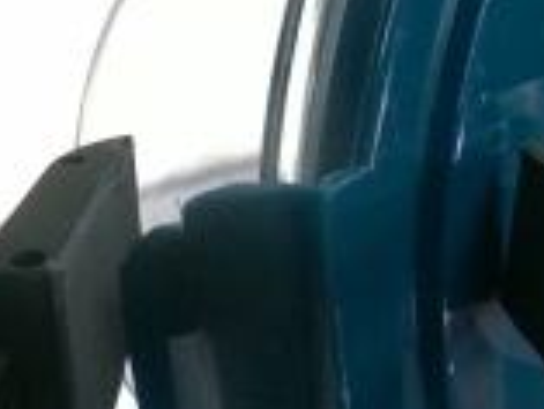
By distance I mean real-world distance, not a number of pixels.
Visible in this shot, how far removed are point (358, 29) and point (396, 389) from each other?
0.046m

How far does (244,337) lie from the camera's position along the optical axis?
3.45 inches

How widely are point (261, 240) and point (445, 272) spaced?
3.3 centimetres

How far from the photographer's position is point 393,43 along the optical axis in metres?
0.092

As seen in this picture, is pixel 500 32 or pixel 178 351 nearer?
pixel 178 351

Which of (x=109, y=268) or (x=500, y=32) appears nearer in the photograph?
(x=109, y=268)

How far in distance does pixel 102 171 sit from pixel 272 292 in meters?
0.030

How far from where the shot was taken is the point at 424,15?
0.319 ft

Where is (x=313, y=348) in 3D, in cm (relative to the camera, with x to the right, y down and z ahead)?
(0.5, 1.6, 8.6)

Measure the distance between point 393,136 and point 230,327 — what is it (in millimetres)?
31

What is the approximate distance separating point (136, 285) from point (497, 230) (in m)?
0.062

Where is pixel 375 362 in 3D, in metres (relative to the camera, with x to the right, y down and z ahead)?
(0.013, 0.020, 0.092)

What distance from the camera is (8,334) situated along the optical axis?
0.079 meters

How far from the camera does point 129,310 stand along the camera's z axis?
9.9cm

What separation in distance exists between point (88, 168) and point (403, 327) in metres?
0.048

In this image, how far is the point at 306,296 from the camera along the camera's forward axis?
0.084m

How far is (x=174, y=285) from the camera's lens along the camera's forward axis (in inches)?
3.78

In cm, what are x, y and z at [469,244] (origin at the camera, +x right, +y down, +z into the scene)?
(3.0, 0.6, 11.2)

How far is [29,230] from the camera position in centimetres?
8.6

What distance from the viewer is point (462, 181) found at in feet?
0.353
